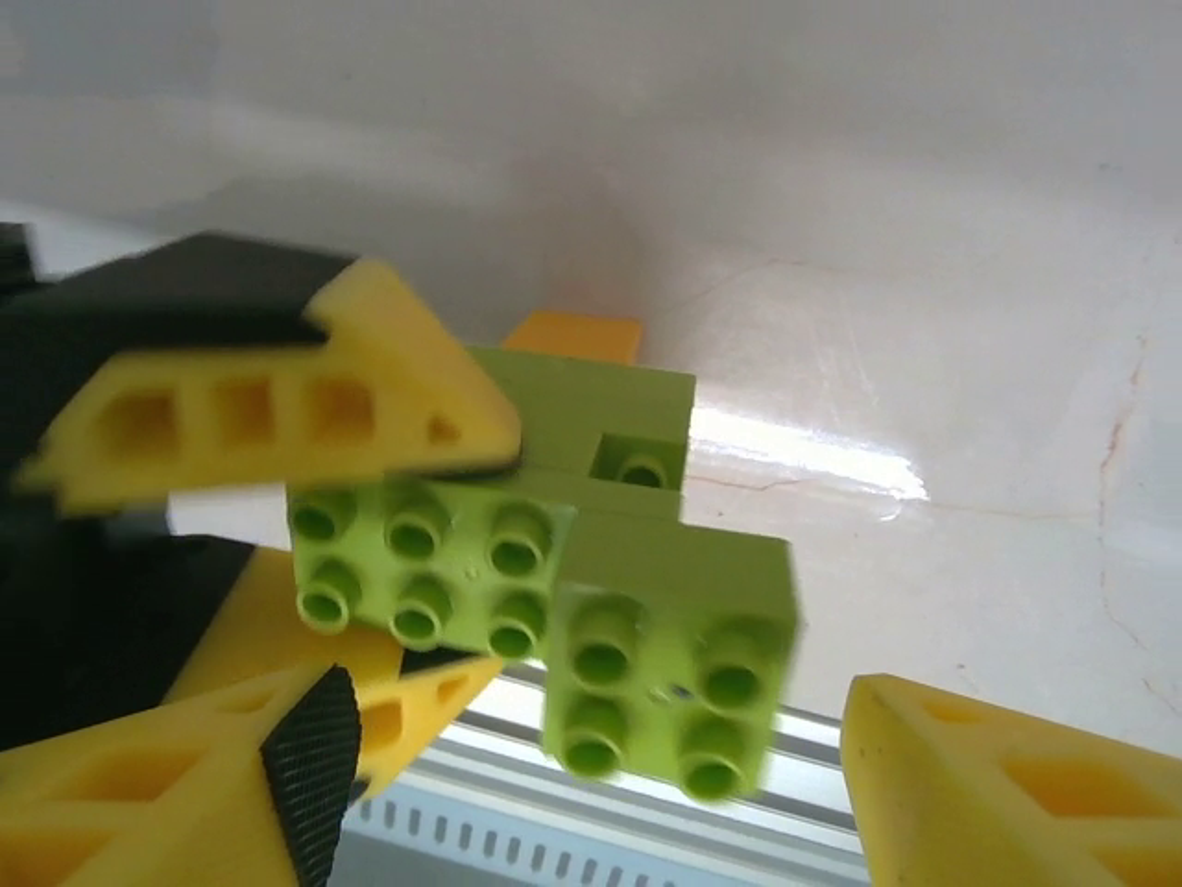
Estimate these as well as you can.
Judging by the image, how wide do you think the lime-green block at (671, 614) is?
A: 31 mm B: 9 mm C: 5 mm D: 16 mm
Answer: A
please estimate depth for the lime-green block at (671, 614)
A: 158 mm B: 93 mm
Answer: B
